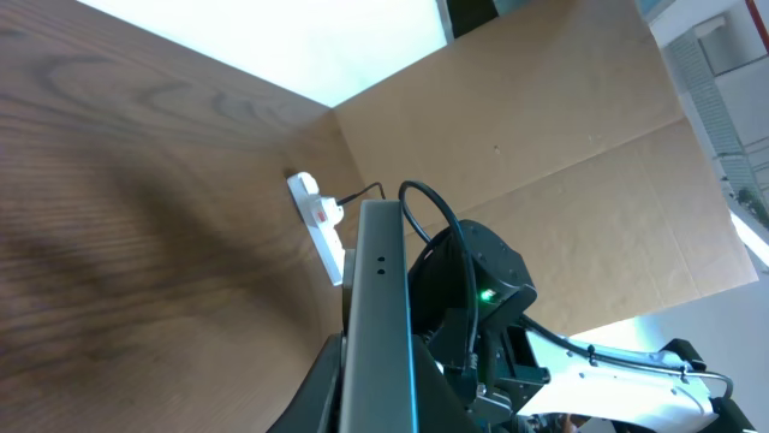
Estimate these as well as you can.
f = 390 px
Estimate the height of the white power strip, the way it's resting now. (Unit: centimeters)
In this pose, the height of the white power strip is 5 centimeters.
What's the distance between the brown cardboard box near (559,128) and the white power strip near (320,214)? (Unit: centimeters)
As the crow flies, the brown cardboard box near (559,128) to the white power strip near (320,214) is 64 centimeters.
